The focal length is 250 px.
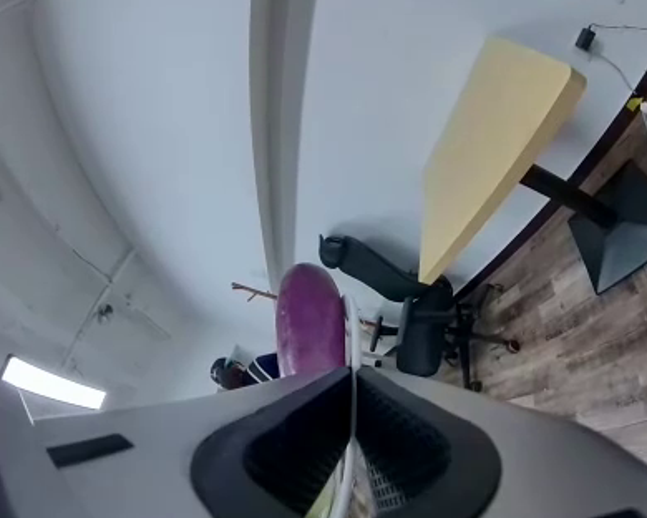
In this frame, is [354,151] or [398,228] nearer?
[354,151]

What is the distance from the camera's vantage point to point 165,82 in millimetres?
881

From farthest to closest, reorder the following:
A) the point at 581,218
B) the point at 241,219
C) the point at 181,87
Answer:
the point at 241,219 → the point at 181,87 → the point at 581,218

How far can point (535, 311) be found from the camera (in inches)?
37.46

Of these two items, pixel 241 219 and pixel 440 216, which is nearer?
pixel 440 216

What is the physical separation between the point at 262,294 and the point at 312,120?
4.365 ft

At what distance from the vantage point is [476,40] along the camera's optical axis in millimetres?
545

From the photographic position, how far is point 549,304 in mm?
863

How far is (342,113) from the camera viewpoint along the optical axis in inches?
36.76

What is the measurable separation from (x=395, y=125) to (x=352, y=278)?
116.8 cm

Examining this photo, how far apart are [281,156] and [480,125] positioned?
3.131ft

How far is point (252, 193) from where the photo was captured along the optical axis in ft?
4.175

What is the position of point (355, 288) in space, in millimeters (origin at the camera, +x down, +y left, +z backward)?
(232, -254, -1962)

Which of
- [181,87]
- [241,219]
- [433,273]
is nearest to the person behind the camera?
[433,273]

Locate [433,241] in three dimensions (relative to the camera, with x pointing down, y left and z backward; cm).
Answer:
(-4.7, -30.7, -65.3)

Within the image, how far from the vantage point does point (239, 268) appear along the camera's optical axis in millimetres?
2019

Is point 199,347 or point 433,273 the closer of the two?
point 433,273

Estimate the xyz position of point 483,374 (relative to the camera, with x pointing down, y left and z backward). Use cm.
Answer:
(70.4, -93.1, -124.1)

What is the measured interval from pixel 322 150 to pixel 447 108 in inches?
22.68

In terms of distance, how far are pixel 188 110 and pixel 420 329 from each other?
1.509 m

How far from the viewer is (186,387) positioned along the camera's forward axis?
360.3cm

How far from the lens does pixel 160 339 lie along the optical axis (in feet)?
12.588

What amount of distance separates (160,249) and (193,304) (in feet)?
4.548
